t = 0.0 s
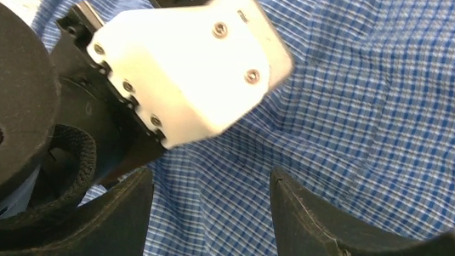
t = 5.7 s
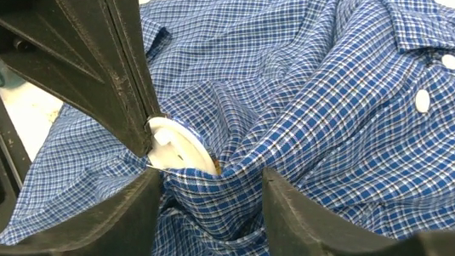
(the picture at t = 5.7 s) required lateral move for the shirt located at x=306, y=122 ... right
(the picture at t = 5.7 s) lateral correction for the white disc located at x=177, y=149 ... 0.013 m left
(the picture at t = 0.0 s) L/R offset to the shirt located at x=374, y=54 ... 0.105 m right
